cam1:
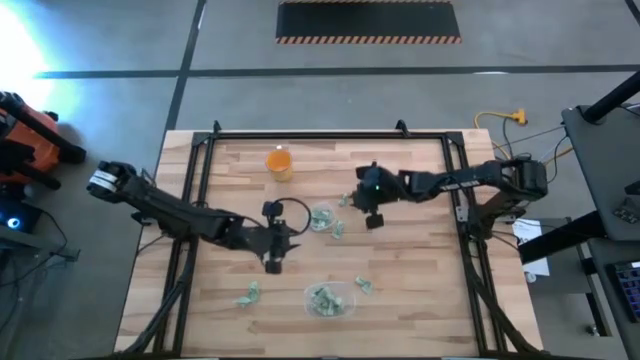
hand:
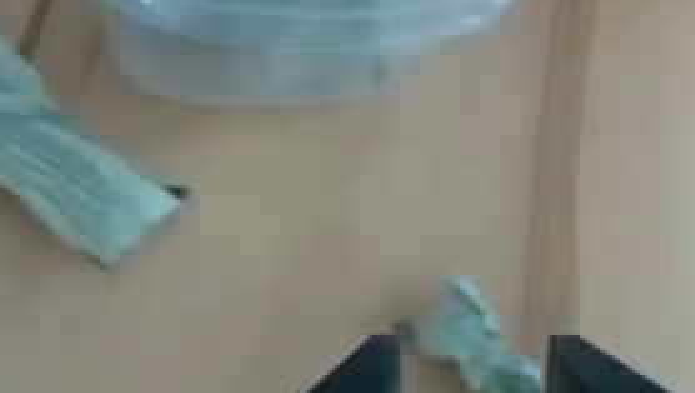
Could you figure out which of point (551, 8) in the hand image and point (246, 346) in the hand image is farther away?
Point (551, 8) in the hand image.

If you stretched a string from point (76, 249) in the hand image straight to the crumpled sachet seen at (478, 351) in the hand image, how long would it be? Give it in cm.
8.3 centimeters.

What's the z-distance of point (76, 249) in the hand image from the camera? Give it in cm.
16.4 centimeters.

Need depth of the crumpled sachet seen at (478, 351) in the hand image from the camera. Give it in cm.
16.6 centimeters.

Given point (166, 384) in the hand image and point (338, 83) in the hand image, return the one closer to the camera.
Point (166, 384) in the hand image.

